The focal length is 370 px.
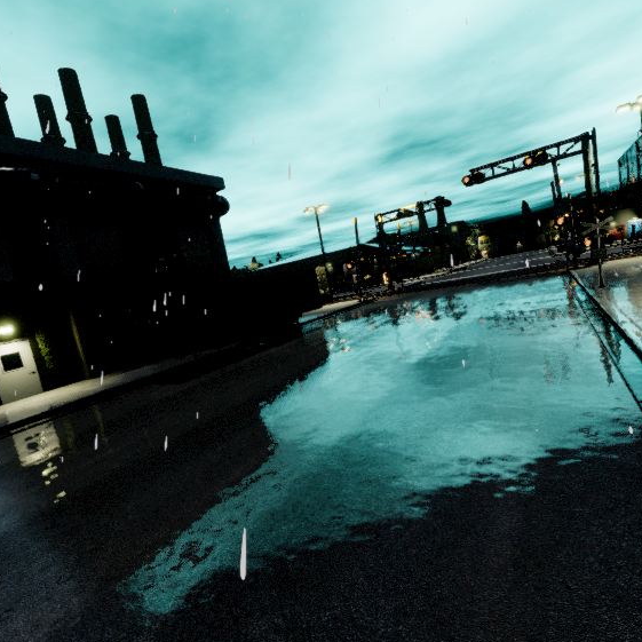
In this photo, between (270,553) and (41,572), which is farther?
(41,572)

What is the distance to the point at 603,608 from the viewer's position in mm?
2673

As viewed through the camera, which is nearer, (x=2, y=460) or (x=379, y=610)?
(x=379, y=610)

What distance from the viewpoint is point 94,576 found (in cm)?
384

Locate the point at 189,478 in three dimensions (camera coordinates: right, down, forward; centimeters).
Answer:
(-214, 258, 575)

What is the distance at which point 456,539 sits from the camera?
11.7 ft

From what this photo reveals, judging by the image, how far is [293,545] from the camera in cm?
383

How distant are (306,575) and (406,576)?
0.94m

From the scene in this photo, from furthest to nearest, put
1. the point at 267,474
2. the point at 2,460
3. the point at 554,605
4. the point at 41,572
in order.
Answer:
the point at 2,460
the point at 267,474
the point at 41,572
the point at 554,605

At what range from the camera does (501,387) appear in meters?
7.38

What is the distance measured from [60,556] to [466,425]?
5973 millimetres

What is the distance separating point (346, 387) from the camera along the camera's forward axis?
923cm

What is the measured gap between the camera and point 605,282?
17.4m

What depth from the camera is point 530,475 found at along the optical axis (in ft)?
14.4

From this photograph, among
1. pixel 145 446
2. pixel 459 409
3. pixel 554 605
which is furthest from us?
pixel 145 446

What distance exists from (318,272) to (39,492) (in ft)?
116

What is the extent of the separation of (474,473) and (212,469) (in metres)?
4.01

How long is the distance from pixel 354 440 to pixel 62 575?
13.9 feet

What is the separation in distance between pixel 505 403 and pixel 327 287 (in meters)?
35.3

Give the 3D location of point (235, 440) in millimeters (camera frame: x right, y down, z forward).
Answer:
(-1698, 2360, 7049)

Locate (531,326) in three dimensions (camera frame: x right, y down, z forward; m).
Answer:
(6.86, 0.23, 12.28)

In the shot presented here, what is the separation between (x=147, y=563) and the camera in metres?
3.91

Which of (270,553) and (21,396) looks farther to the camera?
(21,396)
